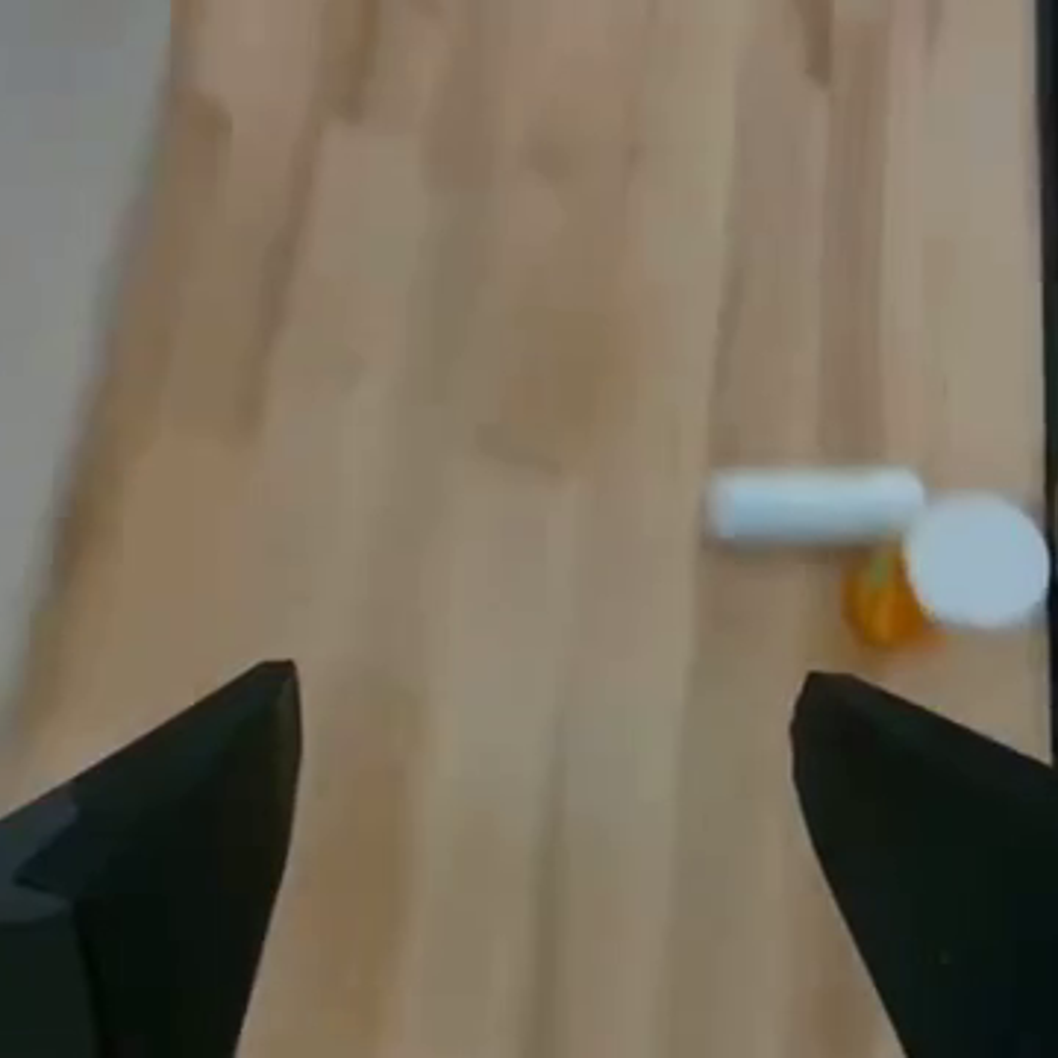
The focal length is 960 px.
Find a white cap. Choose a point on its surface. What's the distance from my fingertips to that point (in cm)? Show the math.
Where the fingertips would meet: at (548, 703), depth ≈ 11.0 cm
White cap: at (977, 562), depth ≈ 30.0 cm
Ahead = object depth - fingertip depth = 30.0 - 11.0 = 19.0 cm
Right of the fingertips ≈ 15.4 cm
Down from the fingertips ≈ -1.1 cm
Total distance = sqrt(ahead^2 + right^2 + down^2) = sqrt(19.0^2 + 15.4^2 + (-1.1)^2) = 24.5 cm
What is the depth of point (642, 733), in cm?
34.8
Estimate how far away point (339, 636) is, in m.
0.354
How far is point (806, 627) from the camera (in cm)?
36.1
